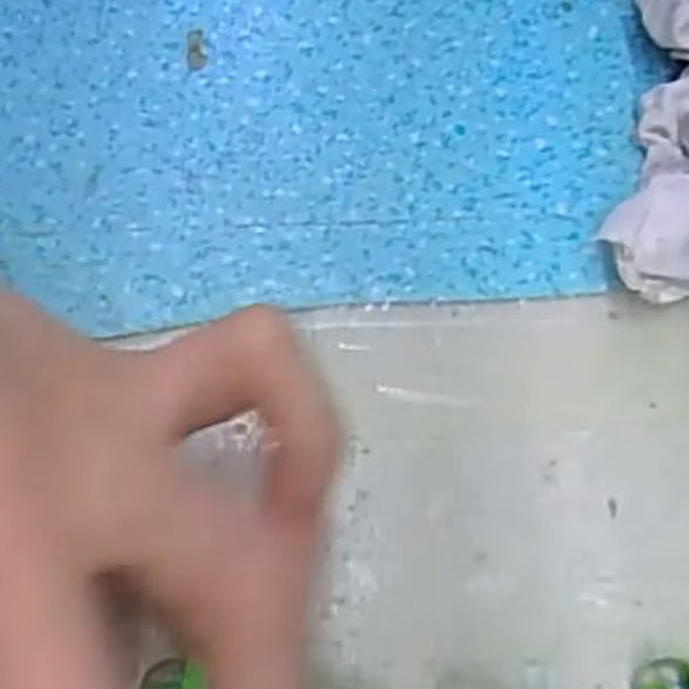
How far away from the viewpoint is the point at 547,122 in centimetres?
24.0

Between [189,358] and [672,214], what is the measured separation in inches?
4.61

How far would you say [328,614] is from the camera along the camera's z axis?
0.672 feet

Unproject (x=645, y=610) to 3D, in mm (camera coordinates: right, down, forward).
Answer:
(57, 49, 209)

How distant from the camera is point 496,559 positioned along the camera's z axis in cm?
21.0

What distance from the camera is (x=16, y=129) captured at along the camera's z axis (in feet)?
0.758

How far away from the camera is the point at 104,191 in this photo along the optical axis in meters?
0.228

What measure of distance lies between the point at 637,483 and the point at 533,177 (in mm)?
70

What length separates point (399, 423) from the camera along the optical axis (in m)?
0.217

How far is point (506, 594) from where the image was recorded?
0.685 feet

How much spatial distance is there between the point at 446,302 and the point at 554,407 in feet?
0.102

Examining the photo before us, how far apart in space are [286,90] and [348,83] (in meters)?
0.015

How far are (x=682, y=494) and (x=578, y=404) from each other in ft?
0.085

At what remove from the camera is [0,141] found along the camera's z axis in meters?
0.230

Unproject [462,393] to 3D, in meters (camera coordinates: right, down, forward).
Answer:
(0.024, 0.009, 0.220)

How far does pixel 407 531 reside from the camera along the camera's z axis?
8.31 inches

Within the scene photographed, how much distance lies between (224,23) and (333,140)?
0.042 metres

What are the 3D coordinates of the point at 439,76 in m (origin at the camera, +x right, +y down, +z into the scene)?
(0.023, -0.065, 0.242)
